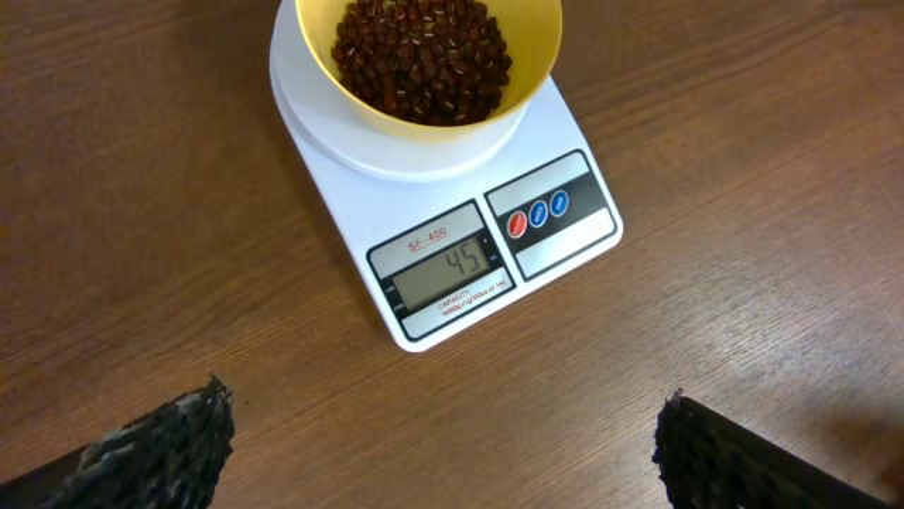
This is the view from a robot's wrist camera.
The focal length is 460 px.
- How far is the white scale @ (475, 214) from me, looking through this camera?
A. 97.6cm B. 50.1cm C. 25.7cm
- C
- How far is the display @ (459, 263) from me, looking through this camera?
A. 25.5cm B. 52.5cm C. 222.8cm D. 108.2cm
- A
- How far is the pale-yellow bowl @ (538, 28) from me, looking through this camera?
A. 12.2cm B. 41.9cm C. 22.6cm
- C
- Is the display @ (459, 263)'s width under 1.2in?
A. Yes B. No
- A
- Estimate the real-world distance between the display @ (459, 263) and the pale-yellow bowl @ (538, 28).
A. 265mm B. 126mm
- B
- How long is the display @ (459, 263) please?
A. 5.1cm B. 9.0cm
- A
